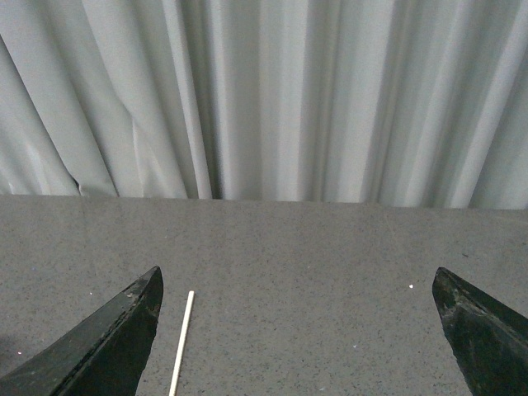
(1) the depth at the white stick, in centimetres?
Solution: 42.0
